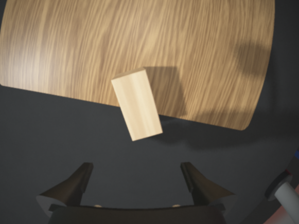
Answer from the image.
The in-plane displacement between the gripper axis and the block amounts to 0 inches right and 2 inches up.
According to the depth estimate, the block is 4 inches from the camera.
